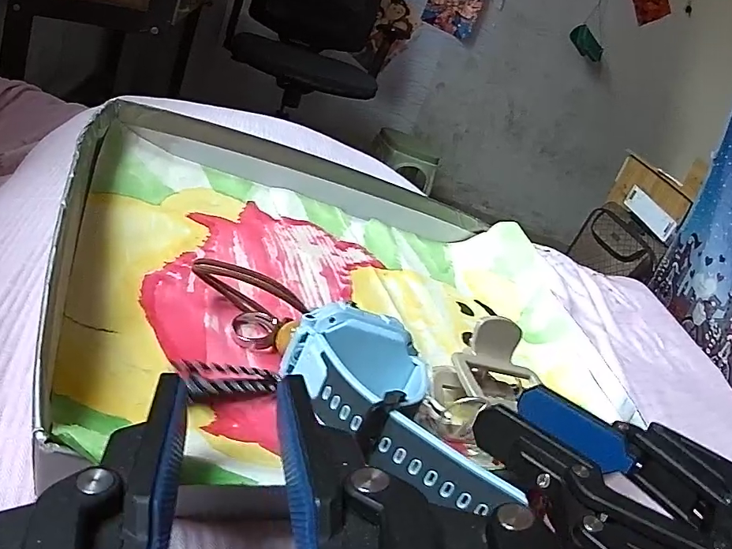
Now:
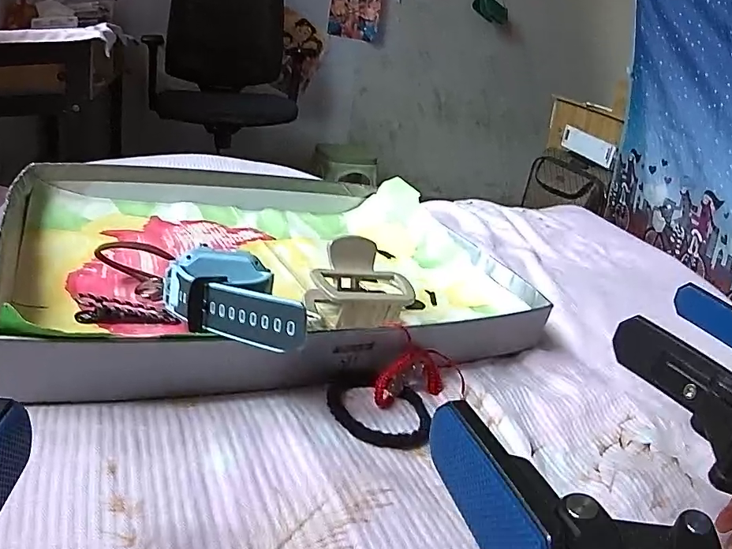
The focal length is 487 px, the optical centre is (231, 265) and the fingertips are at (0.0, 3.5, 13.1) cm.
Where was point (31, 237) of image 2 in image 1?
[97, 202]
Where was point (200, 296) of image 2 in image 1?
[374, 427]
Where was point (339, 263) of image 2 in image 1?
[482, 348]
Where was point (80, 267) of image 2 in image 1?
[160, 269]
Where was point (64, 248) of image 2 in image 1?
[139, 230]
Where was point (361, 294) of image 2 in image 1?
[501, 395]
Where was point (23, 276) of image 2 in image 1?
[83, 269]
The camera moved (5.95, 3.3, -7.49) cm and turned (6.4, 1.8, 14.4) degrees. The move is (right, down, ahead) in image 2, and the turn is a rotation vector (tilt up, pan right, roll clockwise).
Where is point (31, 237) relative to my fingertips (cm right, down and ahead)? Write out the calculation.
Match in image 1: (97, 202)
Lens distortion: small
Without the rotation = (97, 202) rotated by (-6.4, -1.8, -14.4) degrees = (76, 293)
Shift in y = 293 − 237 = 56 px
Pixels from centre = 293 − 265 = 28 px
Depth = (focal length × move down − pixels from centre × move ahead) / shift = (487 × 3.3 − 28 × (-7.49)) / 56 = (1607.1 − (-209.72)) / 56 = 1816.82 / 56 = 32.4 cm
Right of the camera ≈ -14.2 cm
Down from the camera ≈ -2.0 cm
Offset = (right, down, depth) − fingertips = (-14.2, -2.0, 32.4) − (0.0, 3.5, 13.1) = (-14.2, -5.5, 19.3) cm
Between the fingers? no
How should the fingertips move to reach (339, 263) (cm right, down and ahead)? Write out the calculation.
Match in image 1: (482, 348)
Lens distortion: too large to triangulate
Depth by eye ≈ 28.5 cm
Right of the camera ≈ 6.5 cm
Down from the camera ≈ -0.1 cm
Offset = (right, down, depth) − fingertips = (6.5, -0.1, 28.5) − (0.0, 3.5, 13.1) = (6.5, -3.6, 15.4) cm
Between the fingers? no
